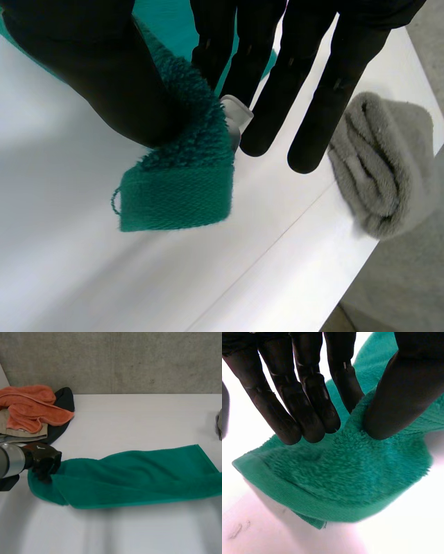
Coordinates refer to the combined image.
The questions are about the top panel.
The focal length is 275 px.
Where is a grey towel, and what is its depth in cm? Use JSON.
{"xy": [389, 173], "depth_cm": 32.9}
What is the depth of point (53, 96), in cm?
22.1
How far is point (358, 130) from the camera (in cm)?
35.2
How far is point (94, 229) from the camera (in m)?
0.223
